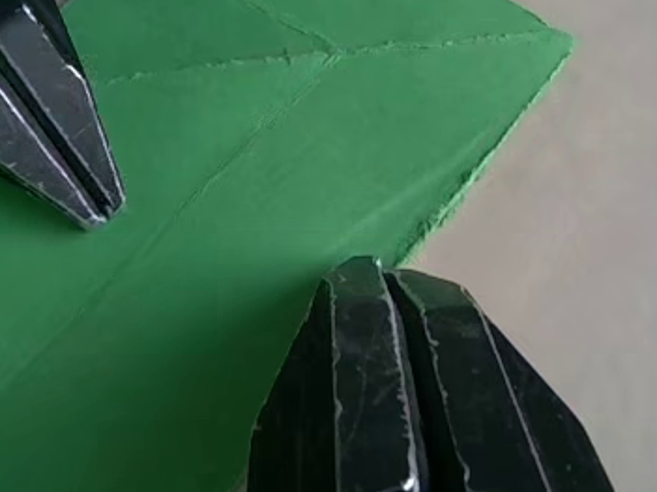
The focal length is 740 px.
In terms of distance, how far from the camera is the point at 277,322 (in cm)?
10.2

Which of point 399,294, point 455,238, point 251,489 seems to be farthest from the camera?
point 455,238

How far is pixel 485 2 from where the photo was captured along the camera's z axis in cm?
12.6

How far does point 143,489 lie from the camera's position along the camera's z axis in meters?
0.092

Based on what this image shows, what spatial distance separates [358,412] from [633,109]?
81mm

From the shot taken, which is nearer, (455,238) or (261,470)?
(261,470)

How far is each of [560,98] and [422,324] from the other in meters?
0.060

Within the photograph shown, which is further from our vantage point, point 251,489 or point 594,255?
point 594,255

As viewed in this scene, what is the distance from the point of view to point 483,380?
0.226 feet

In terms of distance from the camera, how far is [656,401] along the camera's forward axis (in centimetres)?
10.1

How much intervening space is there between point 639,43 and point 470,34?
0.029 metres

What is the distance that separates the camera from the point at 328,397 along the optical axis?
0.066 metres

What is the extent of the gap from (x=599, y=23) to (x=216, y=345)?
0.279 ft

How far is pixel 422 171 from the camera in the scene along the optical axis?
114mm

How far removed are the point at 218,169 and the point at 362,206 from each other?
0.075 feet

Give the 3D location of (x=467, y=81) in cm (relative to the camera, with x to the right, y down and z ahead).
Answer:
(2.3, -2.8, 12.1)

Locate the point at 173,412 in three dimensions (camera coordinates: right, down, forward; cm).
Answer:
(-2.0, 2.2, 9.6)

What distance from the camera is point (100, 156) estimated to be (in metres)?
0.101

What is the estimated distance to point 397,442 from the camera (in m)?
0.062

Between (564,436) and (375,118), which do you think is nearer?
(564,436)

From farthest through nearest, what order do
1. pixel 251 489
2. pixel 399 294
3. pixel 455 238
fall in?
pixel 455 238
pixel 399 294
pixel 251 489

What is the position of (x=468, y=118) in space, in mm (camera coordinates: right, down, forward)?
(23, -21, 118)

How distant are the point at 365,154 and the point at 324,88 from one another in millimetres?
15
